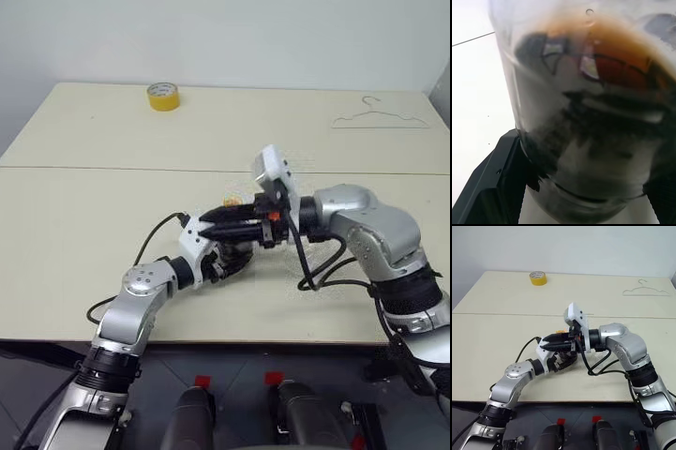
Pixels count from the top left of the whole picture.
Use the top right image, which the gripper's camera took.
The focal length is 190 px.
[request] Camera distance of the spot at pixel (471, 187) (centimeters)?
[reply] I'd say 6.1cm.
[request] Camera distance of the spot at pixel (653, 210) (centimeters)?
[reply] I'd say 7.7cm.
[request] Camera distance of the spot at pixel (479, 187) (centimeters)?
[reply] I'd say 6.0cm.
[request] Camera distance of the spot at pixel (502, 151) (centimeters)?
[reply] I'd say 7.1cm.
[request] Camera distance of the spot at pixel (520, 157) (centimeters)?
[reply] I'd say 7.5cm.
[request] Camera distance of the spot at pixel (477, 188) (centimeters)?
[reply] I'd say 6.0cm.
